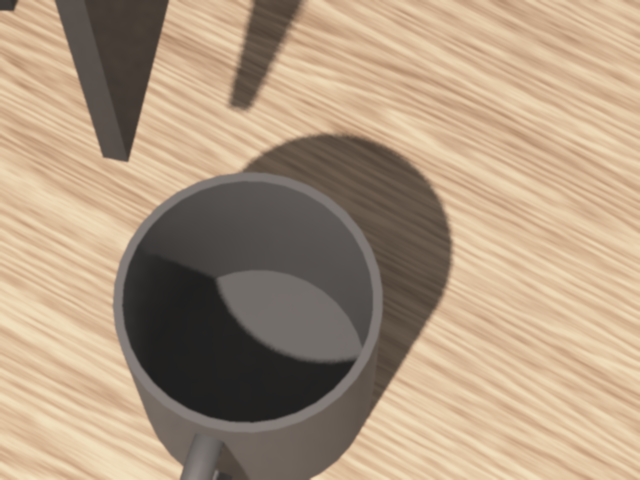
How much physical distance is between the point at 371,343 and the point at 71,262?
16.1cm

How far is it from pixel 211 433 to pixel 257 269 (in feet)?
0.397

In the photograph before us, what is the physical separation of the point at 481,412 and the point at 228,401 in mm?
92

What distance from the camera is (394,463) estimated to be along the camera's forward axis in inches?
27.78

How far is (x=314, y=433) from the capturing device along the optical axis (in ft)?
2.073

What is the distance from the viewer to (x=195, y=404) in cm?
70.8

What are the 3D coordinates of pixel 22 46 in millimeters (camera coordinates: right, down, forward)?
(-114, -74, 754)

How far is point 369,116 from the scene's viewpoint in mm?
746

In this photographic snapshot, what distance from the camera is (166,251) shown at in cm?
65.8

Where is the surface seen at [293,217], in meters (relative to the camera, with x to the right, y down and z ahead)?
(-0.009, -0.008, 0.655)

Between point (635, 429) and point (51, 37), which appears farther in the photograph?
point (51, 37)

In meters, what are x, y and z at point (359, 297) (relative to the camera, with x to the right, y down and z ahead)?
(0.014, 0.020, 0.671)

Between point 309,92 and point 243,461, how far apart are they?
0.165 m

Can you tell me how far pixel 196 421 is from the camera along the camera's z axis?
1.982 ft

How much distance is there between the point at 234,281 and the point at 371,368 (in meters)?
0.100

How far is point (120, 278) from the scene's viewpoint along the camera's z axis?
2.027ft

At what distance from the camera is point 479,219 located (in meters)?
0.733

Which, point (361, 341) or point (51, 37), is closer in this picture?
point (361, 341)

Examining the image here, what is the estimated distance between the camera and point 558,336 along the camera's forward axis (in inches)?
28.34

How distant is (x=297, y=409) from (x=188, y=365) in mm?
43
